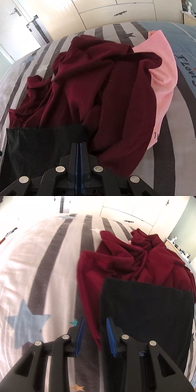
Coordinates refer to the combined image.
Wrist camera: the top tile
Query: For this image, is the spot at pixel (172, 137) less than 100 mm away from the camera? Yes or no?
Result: no
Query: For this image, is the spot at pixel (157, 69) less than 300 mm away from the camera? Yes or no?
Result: yes
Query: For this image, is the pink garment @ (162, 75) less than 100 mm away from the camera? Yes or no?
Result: no
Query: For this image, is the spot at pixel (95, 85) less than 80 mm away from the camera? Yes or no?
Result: no
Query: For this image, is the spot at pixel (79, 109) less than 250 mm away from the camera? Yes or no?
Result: yes
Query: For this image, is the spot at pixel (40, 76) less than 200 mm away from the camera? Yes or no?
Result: no
